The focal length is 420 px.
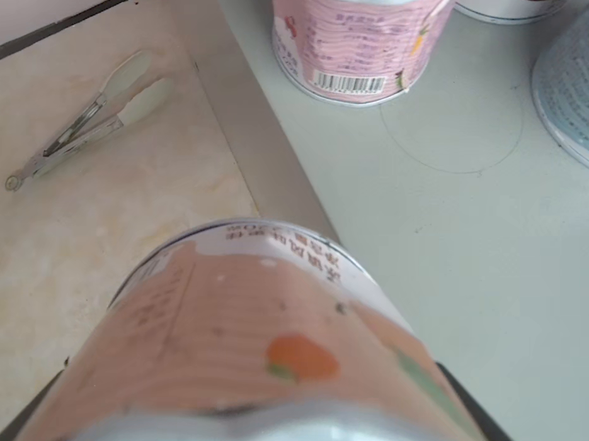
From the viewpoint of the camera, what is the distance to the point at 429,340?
0.17 meters

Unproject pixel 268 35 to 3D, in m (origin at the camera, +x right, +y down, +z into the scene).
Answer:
(-0.013, -0.085, 0.198)

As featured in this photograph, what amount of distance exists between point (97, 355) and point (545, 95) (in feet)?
0.64

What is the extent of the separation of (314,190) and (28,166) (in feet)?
1.69

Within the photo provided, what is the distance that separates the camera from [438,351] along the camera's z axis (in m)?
0.17

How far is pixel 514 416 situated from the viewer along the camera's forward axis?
0.16m

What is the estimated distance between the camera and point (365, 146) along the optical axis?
0.605 feet

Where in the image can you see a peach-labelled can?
(222, 316)

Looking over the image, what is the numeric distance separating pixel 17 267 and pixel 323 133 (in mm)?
492

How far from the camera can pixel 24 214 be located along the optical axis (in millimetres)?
524

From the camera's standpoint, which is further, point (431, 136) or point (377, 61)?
point (431, 136)

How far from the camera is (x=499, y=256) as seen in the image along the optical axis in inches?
6.89

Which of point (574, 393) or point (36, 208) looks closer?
point (574, 393)

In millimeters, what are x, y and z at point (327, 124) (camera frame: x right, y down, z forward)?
(14, -40, 186)

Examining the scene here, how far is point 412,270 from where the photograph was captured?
0.567 feet

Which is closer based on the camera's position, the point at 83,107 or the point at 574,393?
the point at 574,393

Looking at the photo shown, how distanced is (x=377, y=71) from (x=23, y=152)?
56.0 centimetres

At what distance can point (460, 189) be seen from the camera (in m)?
0.18
